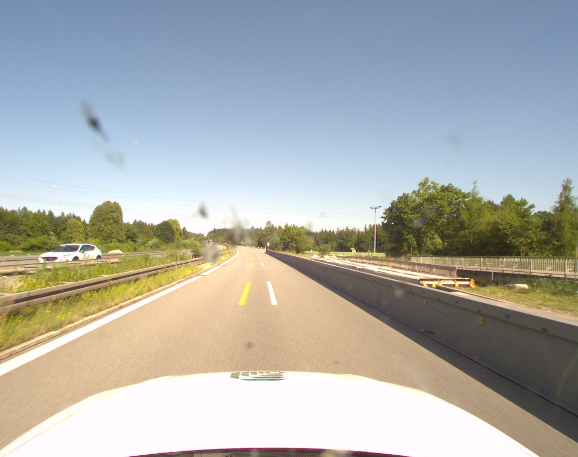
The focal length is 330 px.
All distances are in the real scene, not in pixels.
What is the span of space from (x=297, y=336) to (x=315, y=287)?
7025 mm

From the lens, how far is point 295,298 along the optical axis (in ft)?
31.9

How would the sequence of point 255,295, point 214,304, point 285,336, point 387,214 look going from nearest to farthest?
1. point 285,336
2. point 214,304
3. point 255,295
4. point 387,214

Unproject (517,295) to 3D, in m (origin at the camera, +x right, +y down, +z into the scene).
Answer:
(6.50, 1.94, 10.34)

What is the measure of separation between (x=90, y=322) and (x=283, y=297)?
530 centimetres

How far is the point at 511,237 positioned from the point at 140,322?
44.1 m

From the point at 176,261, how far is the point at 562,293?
51.0 feet

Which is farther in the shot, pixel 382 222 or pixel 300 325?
pixel 382 222

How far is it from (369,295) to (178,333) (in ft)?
17.3

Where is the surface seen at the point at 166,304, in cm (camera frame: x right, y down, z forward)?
(-338, 204, 869)

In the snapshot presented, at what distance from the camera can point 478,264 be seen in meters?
27.6

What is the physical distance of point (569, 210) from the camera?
38.1 metres

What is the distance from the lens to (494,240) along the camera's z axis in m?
44.8

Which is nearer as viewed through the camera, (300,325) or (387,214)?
(300,325)

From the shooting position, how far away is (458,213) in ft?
170

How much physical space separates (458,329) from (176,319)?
5305 millimetres

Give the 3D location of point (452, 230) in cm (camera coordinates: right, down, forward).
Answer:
(2419, 42, 5340)

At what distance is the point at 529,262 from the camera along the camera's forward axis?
22.8 m

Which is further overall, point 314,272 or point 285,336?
point 314,272

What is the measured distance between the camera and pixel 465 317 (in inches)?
196

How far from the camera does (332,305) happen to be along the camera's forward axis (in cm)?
857

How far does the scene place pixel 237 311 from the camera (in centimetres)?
783

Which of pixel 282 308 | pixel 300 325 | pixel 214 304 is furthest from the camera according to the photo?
pixel 214 304
